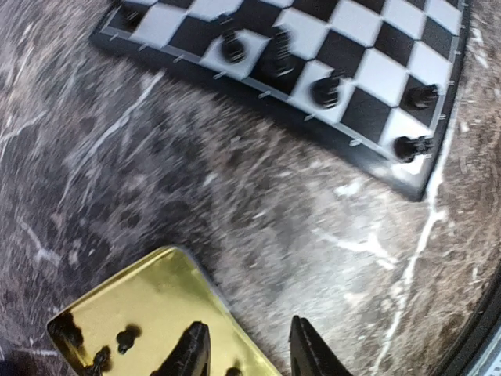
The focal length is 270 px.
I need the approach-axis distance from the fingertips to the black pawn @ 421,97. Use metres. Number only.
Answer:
0.093
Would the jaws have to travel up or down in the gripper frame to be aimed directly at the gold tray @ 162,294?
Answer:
down
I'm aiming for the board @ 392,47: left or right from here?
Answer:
right
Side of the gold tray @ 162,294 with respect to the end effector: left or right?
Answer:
left
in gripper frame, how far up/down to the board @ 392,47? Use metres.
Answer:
up by 0.116
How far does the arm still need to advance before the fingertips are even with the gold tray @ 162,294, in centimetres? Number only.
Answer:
7.2
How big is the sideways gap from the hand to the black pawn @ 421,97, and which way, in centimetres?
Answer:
right by 11.4
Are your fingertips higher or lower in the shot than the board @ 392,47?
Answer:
lower
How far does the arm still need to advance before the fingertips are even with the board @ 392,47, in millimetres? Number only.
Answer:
115
